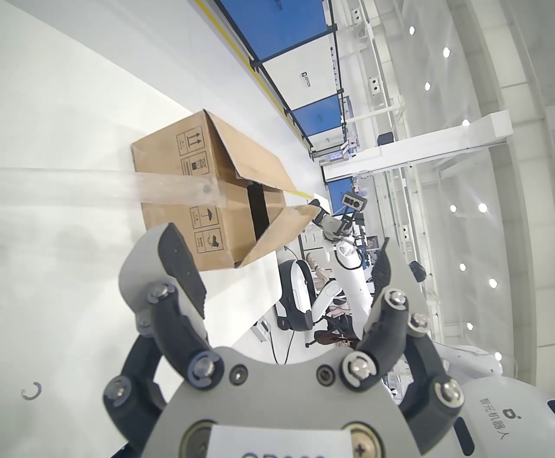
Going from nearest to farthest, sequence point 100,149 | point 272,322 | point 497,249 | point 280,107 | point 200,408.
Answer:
point 200,408 < point 100,149 < point 272,322 < point 280,107 < point 497,249

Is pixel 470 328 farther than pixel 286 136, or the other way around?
pixel 470 328

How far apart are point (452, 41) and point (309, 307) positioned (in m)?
7.606

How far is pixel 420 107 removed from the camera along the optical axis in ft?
19.617

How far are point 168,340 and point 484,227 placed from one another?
8.292 m

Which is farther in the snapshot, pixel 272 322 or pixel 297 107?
pixel 297 107

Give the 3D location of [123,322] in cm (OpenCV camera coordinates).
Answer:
(-23.5, 13.8, 29.3)

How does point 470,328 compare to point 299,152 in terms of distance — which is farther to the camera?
point 470,328

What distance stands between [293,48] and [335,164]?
15.286 feet

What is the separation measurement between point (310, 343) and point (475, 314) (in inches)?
245.37

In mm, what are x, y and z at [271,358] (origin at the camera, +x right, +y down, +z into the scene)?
(-114, 1292, 2044)

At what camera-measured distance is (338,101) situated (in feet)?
12.635

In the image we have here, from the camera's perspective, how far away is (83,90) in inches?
11.16

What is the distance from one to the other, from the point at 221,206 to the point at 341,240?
16.11 inches

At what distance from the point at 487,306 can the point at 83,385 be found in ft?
28.115

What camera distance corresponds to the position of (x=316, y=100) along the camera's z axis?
3761 millimetres

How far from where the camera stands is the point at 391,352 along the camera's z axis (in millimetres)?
65

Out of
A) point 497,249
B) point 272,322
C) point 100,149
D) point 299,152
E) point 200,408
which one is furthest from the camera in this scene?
point 497,249

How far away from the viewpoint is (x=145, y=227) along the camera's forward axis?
1.157 feet

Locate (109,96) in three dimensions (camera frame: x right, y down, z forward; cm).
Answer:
(-28.6, -21.9, 32.0)

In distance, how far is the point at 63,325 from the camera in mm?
229

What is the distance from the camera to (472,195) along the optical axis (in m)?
5.968

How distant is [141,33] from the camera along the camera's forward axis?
1117 mm
